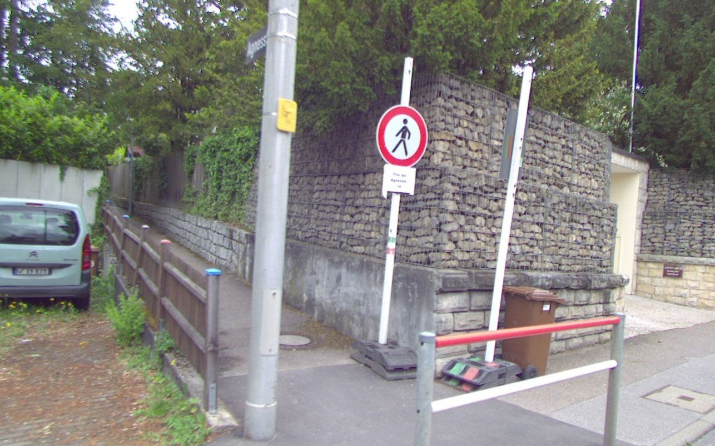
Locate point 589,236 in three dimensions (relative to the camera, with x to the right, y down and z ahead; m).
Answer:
(3.23, 0.18, 7.76)

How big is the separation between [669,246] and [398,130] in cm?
1034

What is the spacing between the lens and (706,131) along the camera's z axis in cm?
1219

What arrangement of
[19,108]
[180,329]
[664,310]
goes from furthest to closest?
[19,108] → [664,310] → [180,329]

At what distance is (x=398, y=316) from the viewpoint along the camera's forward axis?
585 cm

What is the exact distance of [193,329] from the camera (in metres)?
5.87

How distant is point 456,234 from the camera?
18.8 ft

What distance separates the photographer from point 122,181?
2865 cm

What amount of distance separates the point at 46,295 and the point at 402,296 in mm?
5894

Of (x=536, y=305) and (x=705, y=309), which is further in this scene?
(x=705, y=309)

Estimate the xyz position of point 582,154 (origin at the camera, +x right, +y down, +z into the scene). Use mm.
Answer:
(3182, -927, 7931)

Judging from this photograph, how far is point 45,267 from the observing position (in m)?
8.48

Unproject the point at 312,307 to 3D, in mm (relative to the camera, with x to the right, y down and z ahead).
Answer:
(-630, 1144, 7626)

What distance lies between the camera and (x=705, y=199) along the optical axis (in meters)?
13.0

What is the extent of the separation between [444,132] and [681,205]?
391 inches

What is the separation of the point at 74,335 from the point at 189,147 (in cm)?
899

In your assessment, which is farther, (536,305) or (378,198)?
(378,198)

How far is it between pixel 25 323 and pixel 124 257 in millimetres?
4026

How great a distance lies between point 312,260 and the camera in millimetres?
7705

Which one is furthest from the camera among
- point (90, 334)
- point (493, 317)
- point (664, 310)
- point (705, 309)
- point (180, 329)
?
point (705, 309)

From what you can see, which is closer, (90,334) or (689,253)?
(90,334)

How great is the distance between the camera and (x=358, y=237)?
693 centimetres

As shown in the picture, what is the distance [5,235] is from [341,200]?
16.9 feet
